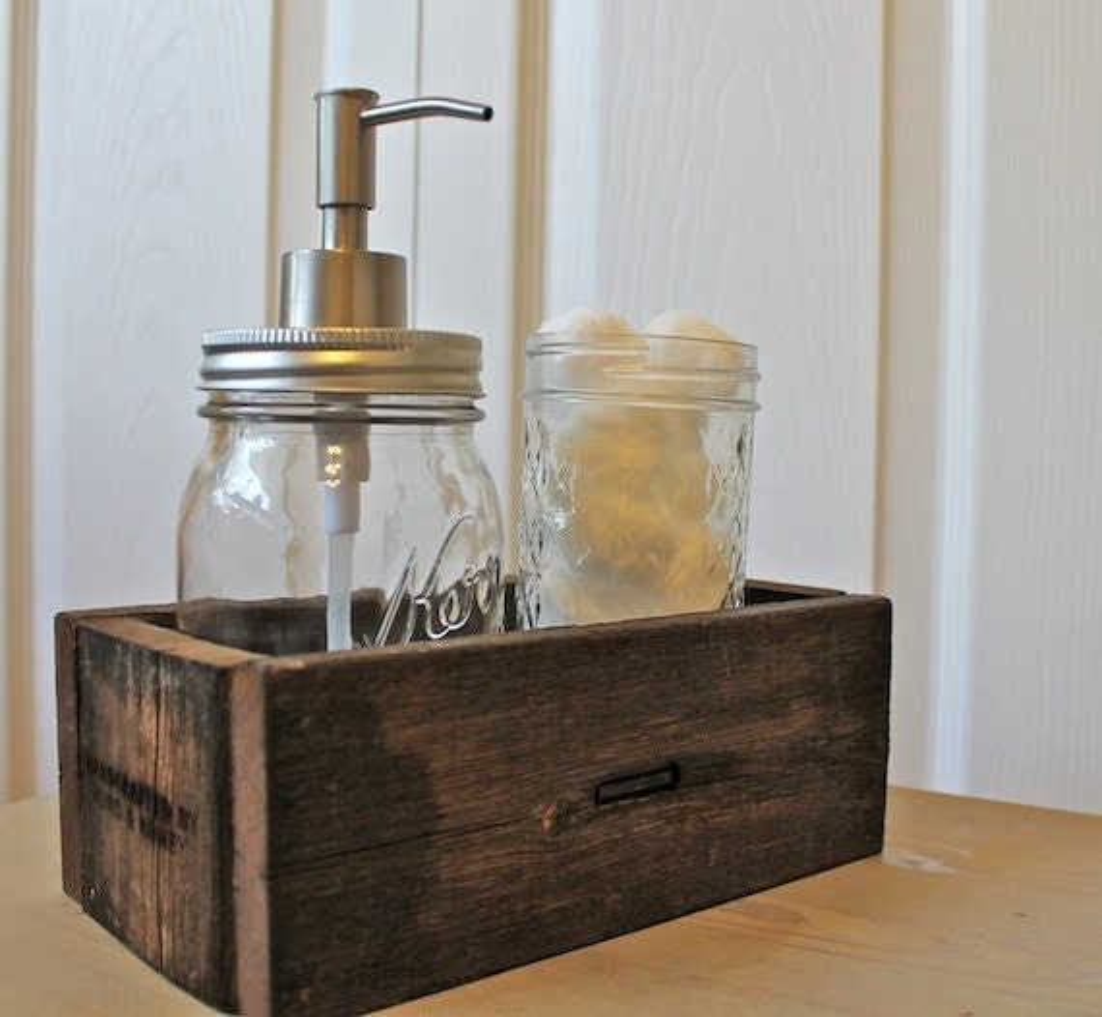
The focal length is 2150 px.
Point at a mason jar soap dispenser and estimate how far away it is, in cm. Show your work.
Position in the image: (341, 445)
Edges: (329, 646), (364, 89)
Apparent size = sqrt((364 - 329)^2 + (646 - 89)^2) = 558 px
True size: about 14.5 cm
Depth = focal length * true size / apparent size = 2150 * 14.5 / 558 = 55.9 cm
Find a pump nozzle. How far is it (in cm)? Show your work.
Position in the image: (345, 217)
Edges: (327, 325), (377, 95)
Apparent size = sqrt((377 - 327)^2 + (325 - 95)^2) = 235 px
True size: about 6.2 cm
Depth = focal length * true size / apparent size = 2150 * 6.2 / 235 = 56.7 cm
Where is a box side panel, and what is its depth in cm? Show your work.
Position in the image: (68, 751)
Edges: (64, 615), (74, 900)
Apparent size = sqrt((74 - 64)^2 + (900 - 615)^2) = 285 px
True size: about 7.5 cm
Depth = focal length * true size / apparent size = 2150 * 7.5 / 285 = 56.6 cm
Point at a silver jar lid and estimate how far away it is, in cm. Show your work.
Position in the image: (343, 360)
Edges: (203, 358), (480, 364)
Apparent size = sqrt((480 - 203)^2 + (364 - 358)^2) = 277 px
True size: about 7.0 cm
Depth = focal length * true size / apparent size = 2150 * 7.0 / 277 = 54.3 cm
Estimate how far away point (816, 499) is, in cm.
76.0
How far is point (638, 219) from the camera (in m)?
0.788
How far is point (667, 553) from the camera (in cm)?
59.7
